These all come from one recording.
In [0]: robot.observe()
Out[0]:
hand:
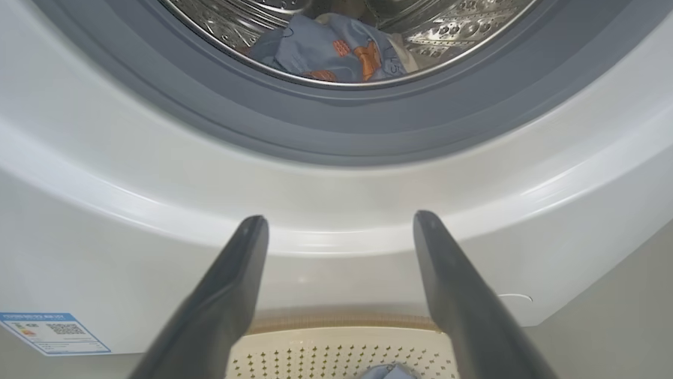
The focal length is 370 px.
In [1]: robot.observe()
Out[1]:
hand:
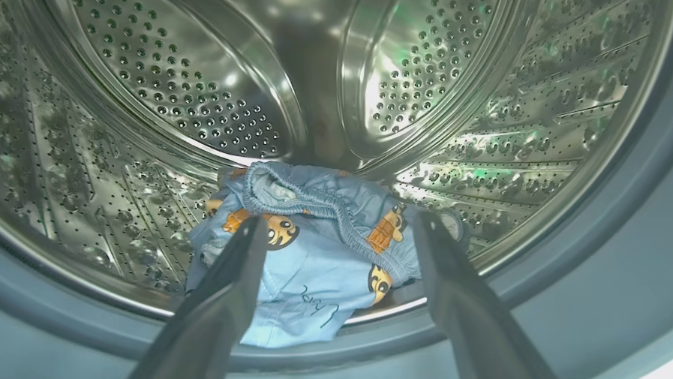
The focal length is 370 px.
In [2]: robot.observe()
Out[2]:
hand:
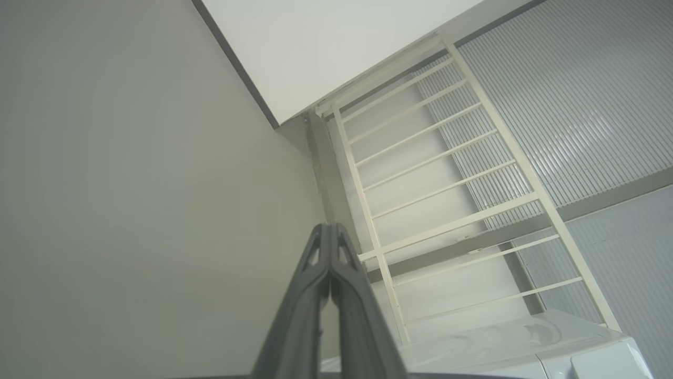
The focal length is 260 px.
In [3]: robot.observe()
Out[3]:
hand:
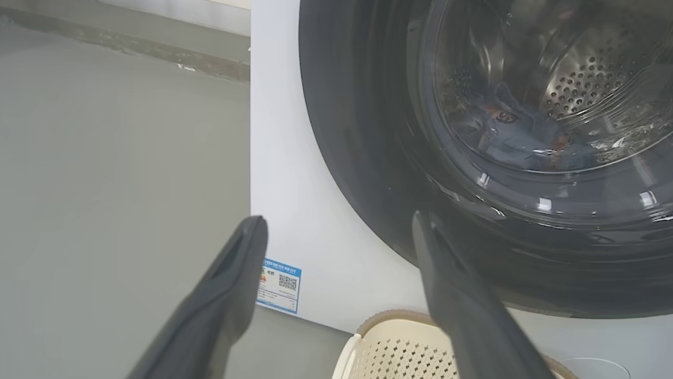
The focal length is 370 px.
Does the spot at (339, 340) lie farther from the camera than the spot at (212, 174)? no
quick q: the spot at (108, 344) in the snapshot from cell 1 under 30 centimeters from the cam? yes
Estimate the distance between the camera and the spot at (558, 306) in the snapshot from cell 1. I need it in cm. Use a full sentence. The z-distance from the camera to the spot at (558, 306) in the snapshot from cell 1 is 16.1 centimeters.
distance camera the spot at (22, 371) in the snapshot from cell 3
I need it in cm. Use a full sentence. Relative to the camera, the spot at (22, 371) in the snapshot from cell 3 sits at a depth of 46.3 centimeters.
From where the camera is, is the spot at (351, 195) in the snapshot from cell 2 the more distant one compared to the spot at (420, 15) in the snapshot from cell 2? yes
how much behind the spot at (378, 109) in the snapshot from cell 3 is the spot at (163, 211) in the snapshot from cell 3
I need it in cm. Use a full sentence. Taking the spot at (378, 109) in the snapshot from cell 3 as the reference, the spot at (163, 211) in the snapshot from cell 3 is farther away by 38.2 centimeters.
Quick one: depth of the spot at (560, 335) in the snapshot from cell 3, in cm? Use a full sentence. Seen from the camera, the spot at (560, 335) in the snapshot from cell 3 lies at a depth of 42.7 centimeters.
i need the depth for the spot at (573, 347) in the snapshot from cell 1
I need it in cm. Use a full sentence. The spot at (573, 347) in the snapshot from cell 1 lies at roughly 14.3 centimeters from the camera.
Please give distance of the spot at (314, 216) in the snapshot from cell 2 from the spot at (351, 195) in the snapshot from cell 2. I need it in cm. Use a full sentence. Measured in 3D, the distance from the spot at (314, 216) in the snapshot from cell 2 to the spot at (351, 195) in the snapshot from cell 2 is 23.1 centimeters.
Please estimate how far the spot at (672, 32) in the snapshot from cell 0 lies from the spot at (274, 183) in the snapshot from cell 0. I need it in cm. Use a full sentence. The 3D distance between the spot at (672, 32) in the snapshot from cell 0 and the spot at (274, 183) in the snapshot from cell 0 comes to 24.5 centimeters.
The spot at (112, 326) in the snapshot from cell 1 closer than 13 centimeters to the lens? no
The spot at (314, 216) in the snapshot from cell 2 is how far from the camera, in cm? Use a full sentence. The spot at (314, 216) in the snapshot from cell 2 has a depth from the camera of 123.2 centimeters.
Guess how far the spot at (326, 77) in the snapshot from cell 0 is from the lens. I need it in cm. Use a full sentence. The distance between the camera and the spot at (326, 77) in the snapshot from cell 0 comes out to 26.3 centimeters.
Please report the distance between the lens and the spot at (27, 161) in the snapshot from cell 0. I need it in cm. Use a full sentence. The image puts the spot at (27, 161) in the snapshot from cell 0 at a depth of 19.4 centimeters.
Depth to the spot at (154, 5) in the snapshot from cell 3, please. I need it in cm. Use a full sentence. From where the picture was taken, the spot at (154, 5) in the snapshot from cell 3 is about 99.8 centimeters away.
